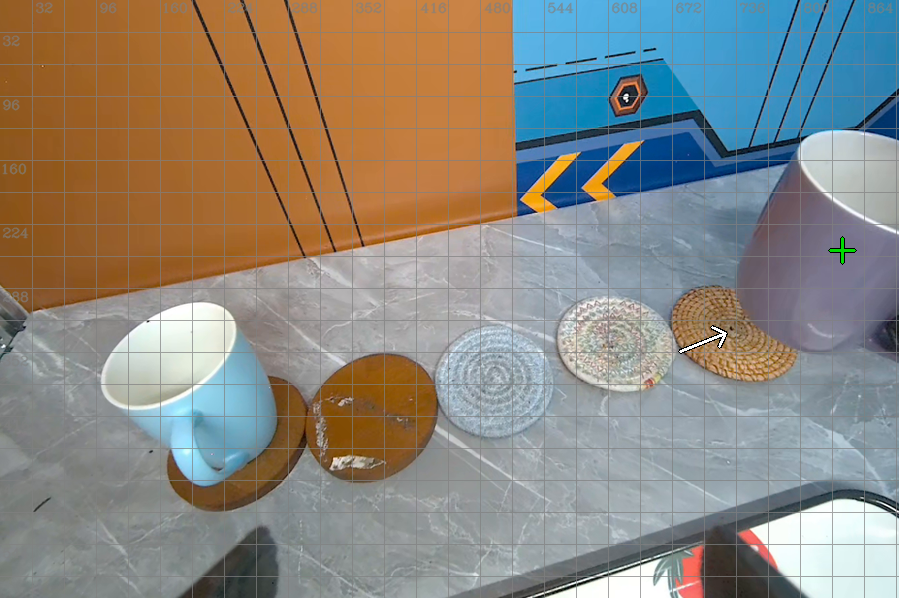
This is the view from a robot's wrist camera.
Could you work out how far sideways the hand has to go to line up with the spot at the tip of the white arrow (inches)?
right: 8.7
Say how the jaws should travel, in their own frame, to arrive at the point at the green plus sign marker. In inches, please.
right: 6.5, up: 0.4, forward: 5.2
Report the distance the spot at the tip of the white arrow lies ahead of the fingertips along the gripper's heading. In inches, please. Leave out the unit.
11.7
